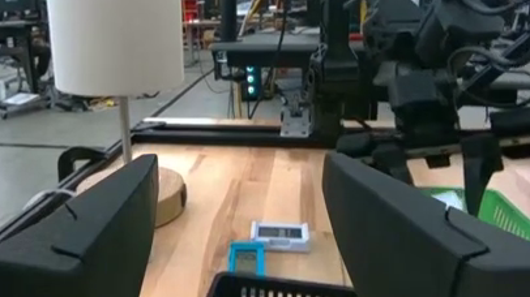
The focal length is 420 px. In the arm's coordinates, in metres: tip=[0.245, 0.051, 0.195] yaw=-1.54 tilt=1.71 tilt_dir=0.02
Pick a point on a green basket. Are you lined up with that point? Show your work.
Green basket: at (501, 214)
Going straight down, the gripper lands: below the image
Offset right in the image ≈ 0.272 m
Offset up in the image ≈ 0.280 m
Image right, in the arm's axes = (cos(yaw), sin(yaw)) = (cos(-1.54), sin(-1.54)) = (0.031, -1.000)
Image up, in the arm's axes = (-sin(yaw), cos(yaw)) = (1.000, 0.031)
Move = offset right × image right + offset up × image up = 0.272 × (0.031, -1.000) + 0.280 × (1.000, 0.031) = (0.288, -0.263) m
New position = tip + move = (0.245, 0.051) + (0.288, -0.263) = (0.533, -0.212) m
Distance to move = √(0.288² + (-0.263)²) = 0.390 m
Lined up (within 0.02 m)? 0.390 ≥ 0.02, so no
